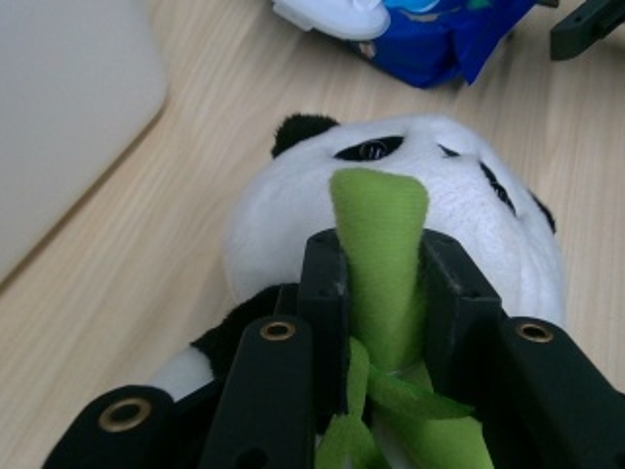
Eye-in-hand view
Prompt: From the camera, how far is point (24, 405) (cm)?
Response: 20.9cm

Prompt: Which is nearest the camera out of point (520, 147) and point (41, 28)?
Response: point (41, 28)

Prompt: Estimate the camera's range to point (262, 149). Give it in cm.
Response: 27.1cm

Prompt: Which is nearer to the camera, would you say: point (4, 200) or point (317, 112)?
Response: point (4, 200)

